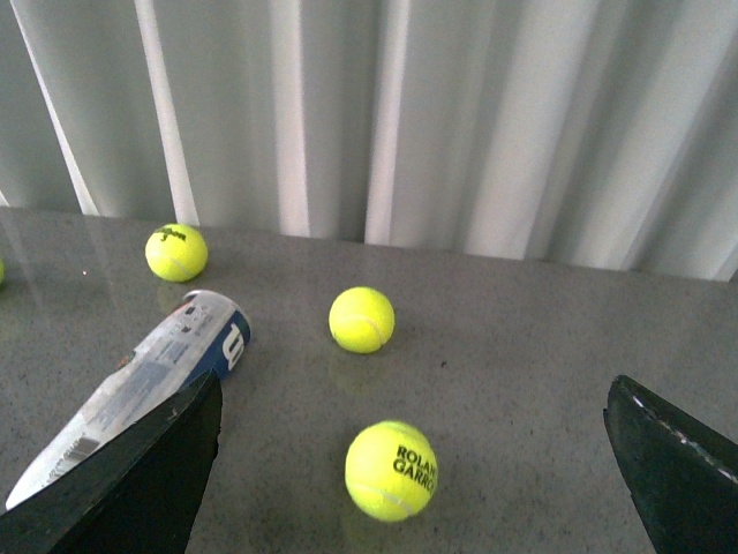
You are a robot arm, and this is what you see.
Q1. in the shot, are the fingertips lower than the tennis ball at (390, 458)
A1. No.

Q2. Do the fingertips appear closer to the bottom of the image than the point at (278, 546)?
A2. No.

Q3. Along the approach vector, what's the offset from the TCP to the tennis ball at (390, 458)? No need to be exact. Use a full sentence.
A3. Looking down the gripper's axis, the fingertips are behind the tennis ball at (390, 458) by 5 inches.

